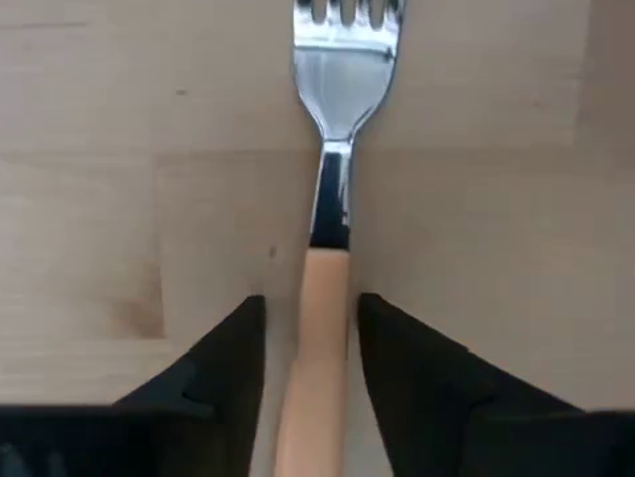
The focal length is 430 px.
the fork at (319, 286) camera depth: 3.8in.
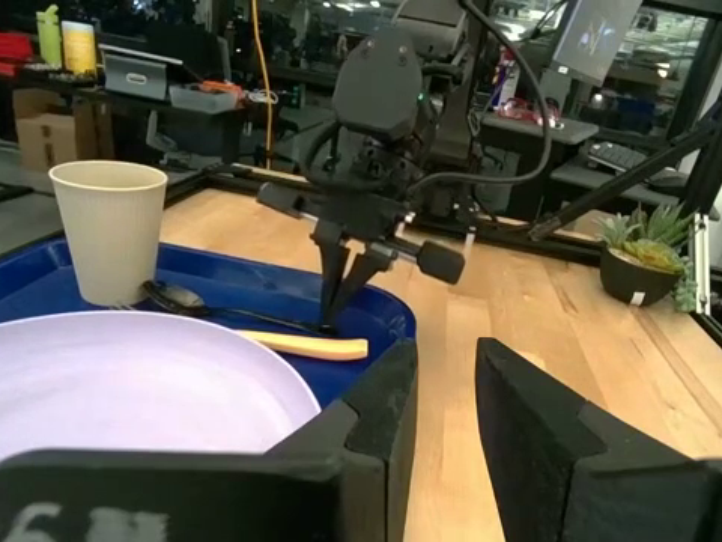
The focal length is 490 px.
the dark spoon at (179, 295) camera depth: 17.6in.
